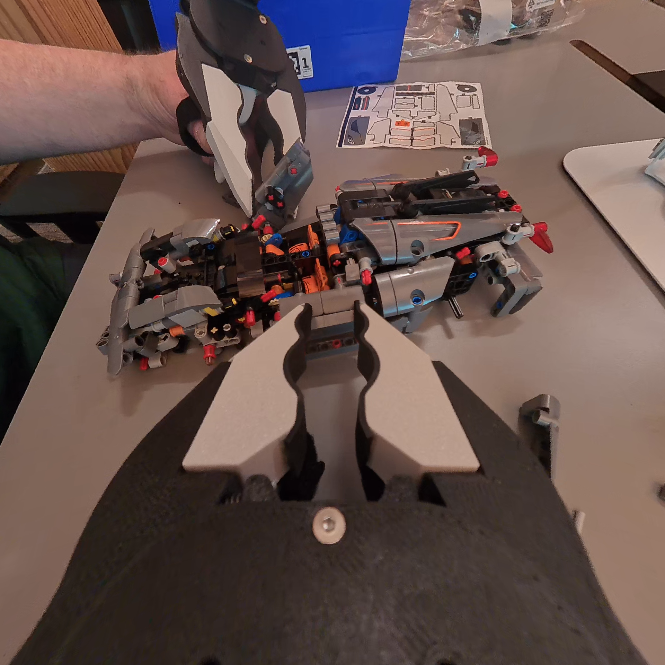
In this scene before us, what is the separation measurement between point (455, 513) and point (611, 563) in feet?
0.478

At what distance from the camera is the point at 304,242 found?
0.685 feet

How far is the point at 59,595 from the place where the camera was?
4.5cm

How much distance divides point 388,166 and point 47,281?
38.1cm

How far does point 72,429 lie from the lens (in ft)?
0.572

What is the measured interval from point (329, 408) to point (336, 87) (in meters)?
0.424

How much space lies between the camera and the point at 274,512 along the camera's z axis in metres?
0.051

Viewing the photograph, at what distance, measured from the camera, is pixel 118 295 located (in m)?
0.176

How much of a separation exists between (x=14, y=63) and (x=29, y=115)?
1.46 inches

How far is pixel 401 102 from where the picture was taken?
34.4cm

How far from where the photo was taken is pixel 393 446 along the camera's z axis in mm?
67

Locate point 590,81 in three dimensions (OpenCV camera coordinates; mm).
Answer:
(309, -301, 335)

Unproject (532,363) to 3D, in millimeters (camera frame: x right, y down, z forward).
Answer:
(125, 19, 174)

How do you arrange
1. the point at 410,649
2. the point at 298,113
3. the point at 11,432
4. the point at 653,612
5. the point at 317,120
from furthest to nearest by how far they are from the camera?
the point at 317,120, the point at 298,113, the point at 11,432, the point at 653,612, the point at 410,649

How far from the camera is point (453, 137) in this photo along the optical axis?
0.980 ft

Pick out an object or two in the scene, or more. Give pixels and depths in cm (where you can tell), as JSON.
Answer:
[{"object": "lego car", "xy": [324, 266]}, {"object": "grey tabletop", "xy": [539, 342], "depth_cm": 18.0}]

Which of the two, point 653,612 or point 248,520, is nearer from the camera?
point 248,520

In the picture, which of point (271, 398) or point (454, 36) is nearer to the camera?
point (271, 398)
